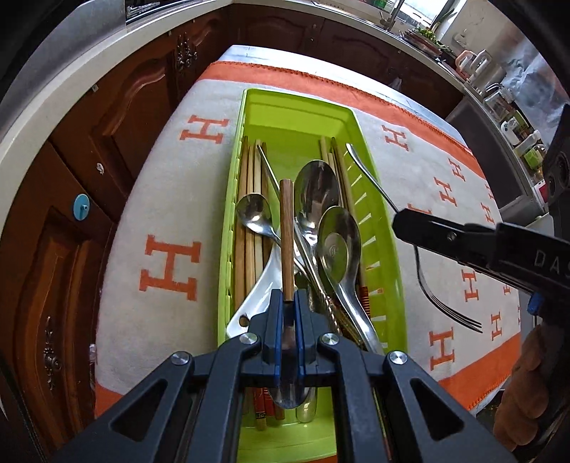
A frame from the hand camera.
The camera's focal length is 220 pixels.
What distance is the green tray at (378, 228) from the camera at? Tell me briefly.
Somewhere near 15.7 cm.

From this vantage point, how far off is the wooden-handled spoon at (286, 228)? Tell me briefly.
Somewhere near 13.2 cm.

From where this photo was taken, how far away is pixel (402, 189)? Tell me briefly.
Somewhere near 23.6 cm.

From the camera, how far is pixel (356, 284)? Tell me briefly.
Looks like 16.1 cm.

